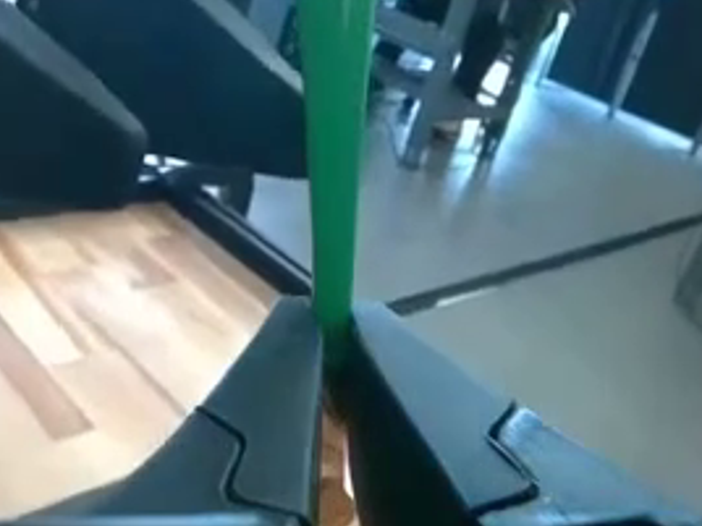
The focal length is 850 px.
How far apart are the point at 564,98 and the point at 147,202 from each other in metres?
4.85

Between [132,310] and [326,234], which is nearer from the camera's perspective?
[326,234]

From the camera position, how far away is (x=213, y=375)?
47.7 centimetres

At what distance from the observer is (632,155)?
460.2 centimetres

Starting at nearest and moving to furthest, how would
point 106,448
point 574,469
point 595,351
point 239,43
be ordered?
point 574,469, point 239,43, point 106,448, point 595,351

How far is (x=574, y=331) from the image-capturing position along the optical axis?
2550 millimetres

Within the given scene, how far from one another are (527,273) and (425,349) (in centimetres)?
278.9

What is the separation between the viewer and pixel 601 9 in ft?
16.17

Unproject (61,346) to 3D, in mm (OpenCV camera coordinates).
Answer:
(-159, 46, 455)

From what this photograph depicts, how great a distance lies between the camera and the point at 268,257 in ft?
1.94

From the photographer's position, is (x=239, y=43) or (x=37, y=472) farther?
(x=37, y=472)

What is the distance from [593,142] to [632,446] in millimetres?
2791

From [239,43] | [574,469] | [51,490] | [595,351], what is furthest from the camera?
[595,351]

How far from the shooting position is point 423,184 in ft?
10.83

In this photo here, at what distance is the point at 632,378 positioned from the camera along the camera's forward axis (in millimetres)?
2411

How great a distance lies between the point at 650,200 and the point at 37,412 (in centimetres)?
386.9

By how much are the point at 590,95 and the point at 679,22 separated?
61.7 cm

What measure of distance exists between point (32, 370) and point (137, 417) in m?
0.06

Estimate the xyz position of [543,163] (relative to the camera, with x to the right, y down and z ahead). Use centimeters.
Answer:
(87.4, -46.6, 400.2)

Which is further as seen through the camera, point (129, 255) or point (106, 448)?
point (129, 255)

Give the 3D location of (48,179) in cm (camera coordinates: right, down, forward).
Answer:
(-3.7, -1.0, 9.9)

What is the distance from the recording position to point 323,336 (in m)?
0.10

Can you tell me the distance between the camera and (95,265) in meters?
0.54
